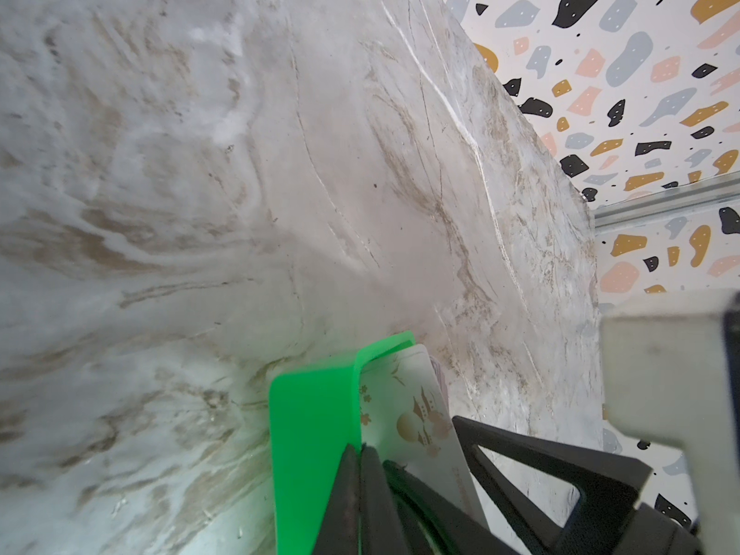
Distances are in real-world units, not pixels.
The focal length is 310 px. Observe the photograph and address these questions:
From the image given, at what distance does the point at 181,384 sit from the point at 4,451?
51 millimetres

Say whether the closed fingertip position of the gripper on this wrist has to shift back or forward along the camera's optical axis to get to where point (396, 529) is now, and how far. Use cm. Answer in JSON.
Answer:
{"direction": "back", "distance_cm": 2.9}

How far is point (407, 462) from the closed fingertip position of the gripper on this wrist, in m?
0.06

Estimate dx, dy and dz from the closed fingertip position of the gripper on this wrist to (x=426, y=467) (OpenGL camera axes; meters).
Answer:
(0.029, -0.023, -0.044)

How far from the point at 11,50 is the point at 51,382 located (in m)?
0.11

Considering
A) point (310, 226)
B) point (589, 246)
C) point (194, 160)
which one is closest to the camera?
point (194, 160)

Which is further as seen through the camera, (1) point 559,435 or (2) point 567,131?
(2) point 567,131

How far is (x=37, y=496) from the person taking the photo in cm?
9.5

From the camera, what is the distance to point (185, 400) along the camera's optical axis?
0.416 ft

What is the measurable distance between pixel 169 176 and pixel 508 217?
32.9 cm

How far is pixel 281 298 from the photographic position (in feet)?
0.53

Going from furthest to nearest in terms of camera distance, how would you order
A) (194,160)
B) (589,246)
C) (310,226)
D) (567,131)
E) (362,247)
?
(589,246), (567,131), (362,247), (310,226), (194,160)

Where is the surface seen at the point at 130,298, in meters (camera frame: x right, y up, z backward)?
(-0.095, -0.008, -0.119)

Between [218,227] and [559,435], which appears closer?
[218,227]

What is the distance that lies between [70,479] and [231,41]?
7.53 inches

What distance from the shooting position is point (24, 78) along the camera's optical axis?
10.9 centimetres

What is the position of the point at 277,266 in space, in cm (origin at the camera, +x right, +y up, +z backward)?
(-4.9, 0.5, -16.3)

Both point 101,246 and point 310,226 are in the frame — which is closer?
point 101,246

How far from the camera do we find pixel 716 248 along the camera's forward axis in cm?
53.1

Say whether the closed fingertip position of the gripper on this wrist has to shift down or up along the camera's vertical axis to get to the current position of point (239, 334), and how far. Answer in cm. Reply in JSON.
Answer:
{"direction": "up", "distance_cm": 2.9}

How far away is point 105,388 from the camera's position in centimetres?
11.0

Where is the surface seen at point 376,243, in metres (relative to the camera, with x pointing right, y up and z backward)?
(0.004, 0.021, -0.214)

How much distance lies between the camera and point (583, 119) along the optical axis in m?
0.46

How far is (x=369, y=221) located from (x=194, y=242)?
0.359 ft

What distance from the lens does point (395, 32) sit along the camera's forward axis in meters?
0.26

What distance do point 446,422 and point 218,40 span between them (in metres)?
0.20

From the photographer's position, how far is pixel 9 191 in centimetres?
10.2
